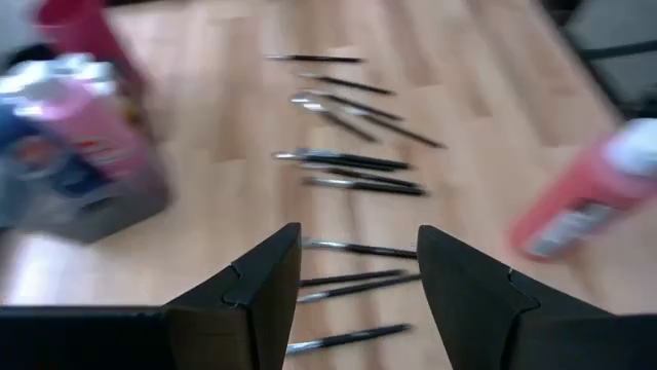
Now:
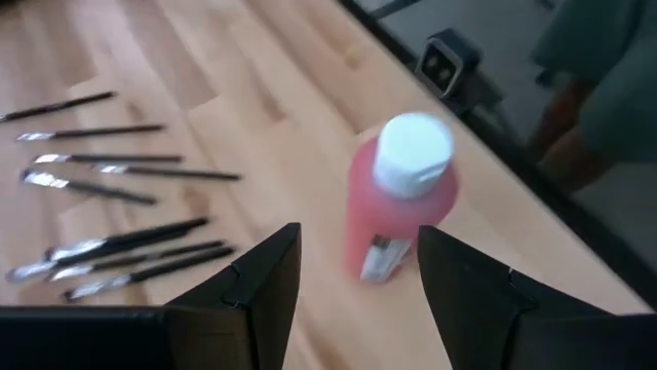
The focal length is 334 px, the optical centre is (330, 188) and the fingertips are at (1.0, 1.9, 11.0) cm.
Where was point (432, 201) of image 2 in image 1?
[648, 184]
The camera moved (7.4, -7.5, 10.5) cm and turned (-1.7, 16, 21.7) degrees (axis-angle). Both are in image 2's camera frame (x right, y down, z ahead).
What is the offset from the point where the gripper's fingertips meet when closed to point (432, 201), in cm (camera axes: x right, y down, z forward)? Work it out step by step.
Same point in image 1: (648, 184)
Lens distortion: small
Corrected for the turn = (648, 184) rotated by (1.7, -16, -21.7) degrees = (487, 95)
Disparity in y = 95 - 201 = -106 px
Pixels from centre = 95 - 188 = -93 px
Depth = (focal length * move down - pixels from centre * move ahead) / disparity = (334 * (-7.5) - (-93) * 10.5) / (-106) = (-2505 - (-976.5)) / (-106) = -1528.5 / (-106) = 14.4 cm
Right of the camera = (x - centre x) * depth / focal length = (432 - 330) * 14.4 / 334 = 4.4 cm
Down from the camera = (y - centre y) * depth / focal length = (201 - 188) * 14.4 / 334 = 0.6 cm
From the fingertips = (right, down, depth) - fingertips = (4.4, 0.6, 14.4) - (1.0, 1.9, 11.0) = (3.4, -1.3, 3.4) cm
Between the fingers? no
